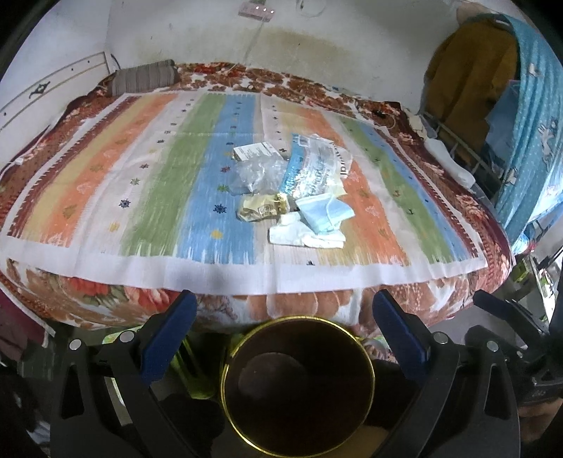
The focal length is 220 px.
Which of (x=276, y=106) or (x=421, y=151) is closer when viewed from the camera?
(x=276, y=106)

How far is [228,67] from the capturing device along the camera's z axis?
92.3cm

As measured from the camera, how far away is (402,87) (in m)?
1.036

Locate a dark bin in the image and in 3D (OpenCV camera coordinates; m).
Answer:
[299, 388], at (0.037, 0.389, 0.441)

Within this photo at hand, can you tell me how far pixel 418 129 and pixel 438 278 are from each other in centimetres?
108.5

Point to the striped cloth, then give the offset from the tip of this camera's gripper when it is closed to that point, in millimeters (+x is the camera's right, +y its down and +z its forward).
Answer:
(148, 176), offset (-282, -151, 241)

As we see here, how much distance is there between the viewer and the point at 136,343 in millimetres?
62

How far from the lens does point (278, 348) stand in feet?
1.566

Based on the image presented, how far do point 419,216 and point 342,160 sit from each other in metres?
0.276

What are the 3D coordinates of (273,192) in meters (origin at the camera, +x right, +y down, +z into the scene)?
(-0.019, -0.066, 0.347)

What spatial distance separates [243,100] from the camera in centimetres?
74.5

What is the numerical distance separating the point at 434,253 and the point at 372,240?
0.200 meters

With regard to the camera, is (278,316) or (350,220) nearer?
(278,316)

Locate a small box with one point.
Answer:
(257, 152)

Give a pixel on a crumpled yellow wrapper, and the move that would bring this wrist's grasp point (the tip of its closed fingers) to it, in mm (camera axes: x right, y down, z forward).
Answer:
[260, 208], offset (-37, -73, 204)

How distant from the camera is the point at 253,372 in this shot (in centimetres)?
45.3

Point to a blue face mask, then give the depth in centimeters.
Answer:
[326,211], 35.5 centimeters

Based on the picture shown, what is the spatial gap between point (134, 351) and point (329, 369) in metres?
0.443

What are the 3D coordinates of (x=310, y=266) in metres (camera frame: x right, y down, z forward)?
(0.039, 0.052, 0.329)

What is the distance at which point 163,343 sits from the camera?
0.072 metres

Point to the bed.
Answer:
(106,303)

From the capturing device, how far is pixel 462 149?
84.4 centimetres

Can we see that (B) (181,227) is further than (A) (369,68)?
No
